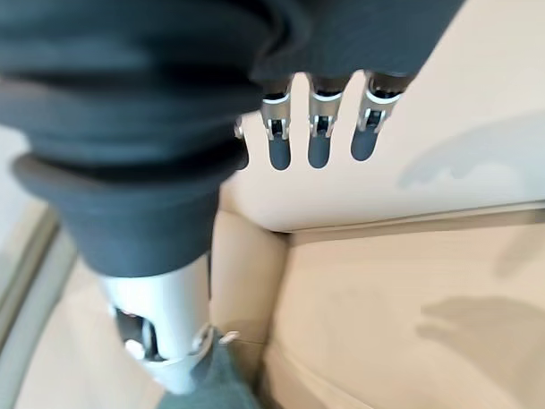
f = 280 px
### Work out how far the spot at (x=310, y=407) is from the camera's viewpoint.
0.337 m

### Work out how far the spot at (x=415, y=46) is from the camera's viewpoint.
0.078 m

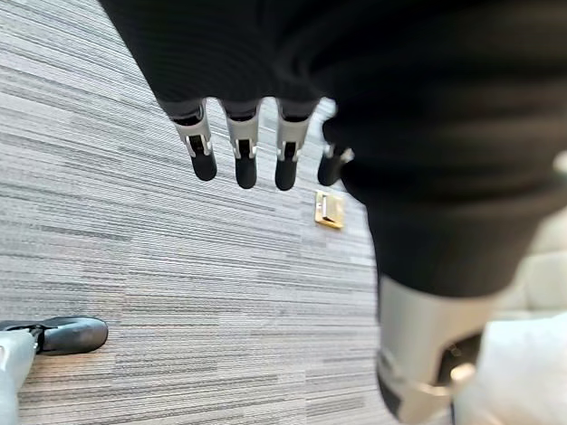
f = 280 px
### Work out how far the spot at (x=230, y=295) is from the camera's viewpoint.
0.677 m

### Work out how far the spot at (x=304, y=408) is from the camera's viewpoint.
0.700 m

